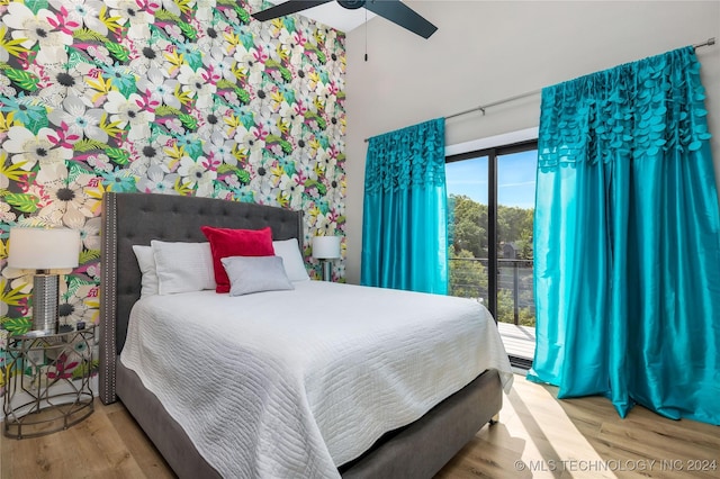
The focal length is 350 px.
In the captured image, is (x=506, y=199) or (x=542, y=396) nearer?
(x=542, y=396)

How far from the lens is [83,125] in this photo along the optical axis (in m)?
2.38

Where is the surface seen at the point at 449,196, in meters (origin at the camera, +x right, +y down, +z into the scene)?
(0.88, -0.43, 3.40)

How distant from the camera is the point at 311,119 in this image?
380cm

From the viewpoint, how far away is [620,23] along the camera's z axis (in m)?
2.27

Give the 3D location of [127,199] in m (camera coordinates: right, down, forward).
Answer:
(-1.63, -0.28, 2.43)

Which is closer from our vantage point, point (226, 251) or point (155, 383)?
point (155, 383)

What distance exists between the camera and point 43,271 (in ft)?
7.15

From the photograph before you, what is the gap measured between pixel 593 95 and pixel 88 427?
3.71 meters

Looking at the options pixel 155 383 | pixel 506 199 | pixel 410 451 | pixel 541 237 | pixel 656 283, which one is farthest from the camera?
pixel 506 199

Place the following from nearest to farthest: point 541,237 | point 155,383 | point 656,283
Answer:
1. point 155,383
2. point 656,283
3. point 541,237

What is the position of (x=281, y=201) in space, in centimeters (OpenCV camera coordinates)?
(-79, -38, 352)

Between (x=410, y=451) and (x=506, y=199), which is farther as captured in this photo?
(x=506, y=199)

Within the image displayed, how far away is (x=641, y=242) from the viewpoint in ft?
7.05

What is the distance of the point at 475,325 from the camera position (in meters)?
1.83

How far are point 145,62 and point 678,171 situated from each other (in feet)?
12.1

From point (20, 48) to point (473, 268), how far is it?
367cm

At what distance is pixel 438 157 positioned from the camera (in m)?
3.18

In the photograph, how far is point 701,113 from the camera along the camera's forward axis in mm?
1964

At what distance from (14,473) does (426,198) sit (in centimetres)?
310

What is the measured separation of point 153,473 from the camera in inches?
60.7

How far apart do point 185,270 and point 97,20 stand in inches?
73.9

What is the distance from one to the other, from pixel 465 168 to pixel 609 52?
133 centimetres
